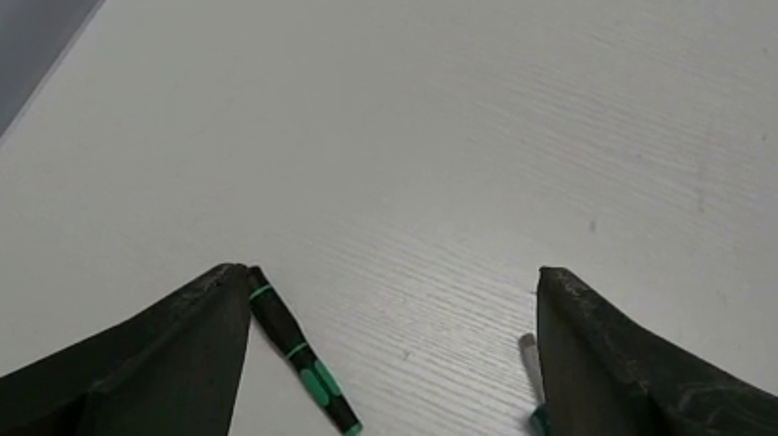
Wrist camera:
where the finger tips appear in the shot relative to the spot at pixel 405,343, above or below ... above
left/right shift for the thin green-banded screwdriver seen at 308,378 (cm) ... 5 left
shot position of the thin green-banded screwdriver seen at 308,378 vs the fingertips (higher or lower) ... lower
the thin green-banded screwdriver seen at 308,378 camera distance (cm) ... 37
